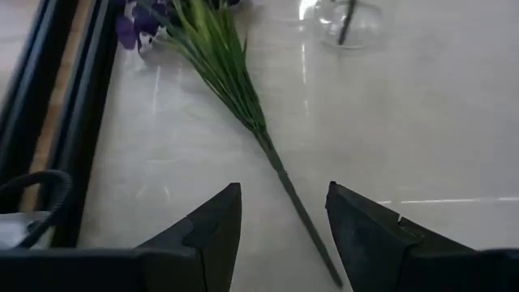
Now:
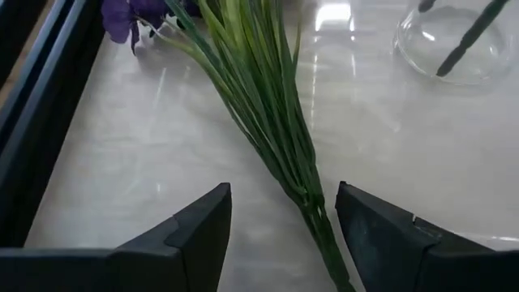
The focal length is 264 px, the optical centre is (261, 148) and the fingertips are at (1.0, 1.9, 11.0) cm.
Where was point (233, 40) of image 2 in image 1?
[203, 39]
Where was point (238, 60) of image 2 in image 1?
[208, 52]
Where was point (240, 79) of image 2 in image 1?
[210, 63]
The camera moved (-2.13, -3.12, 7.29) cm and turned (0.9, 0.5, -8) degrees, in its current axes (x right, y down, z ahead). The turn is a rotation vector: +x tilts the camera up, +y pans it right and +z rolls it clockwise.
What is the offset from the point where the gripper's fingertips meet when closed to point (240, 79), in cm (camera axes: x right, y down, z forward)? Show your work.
Same point in image 1: (210, 63)
Lens distortion: small
With the camera's turn undone = (210, 63) rotated by (-0.9, -0.5, 8) degrees = (220, 61)
Parallax in x = 220 − 240 = -20 px
Pixels from centre = 220 − 261 = -41 px
Depth = (focal length × move right − pixels from centre × move ahead) / parallax = (264 × (-2.13) − (-41) × 7.29) / (-20) = (-562.32 − (-298.89)) / (-20) = -263.43 / (-20) = 13.2 cm
Right of the camera = (x − centre x) × depth / focal length = (240 − 261) × 13.2 / 264 = -1.1 cm
Down from the camera = (y − centre y) × depth / focal length = (79 − 148) × 13.2 / 264 = -3.4 cm
From the fingertips = (right, down, depth) − fingertips = (-1.1, -3.4, 13.2) − (1.0, 1.9, 11.0) = (-2.1, -5.3, 2.2) cm
Between the fingers? no
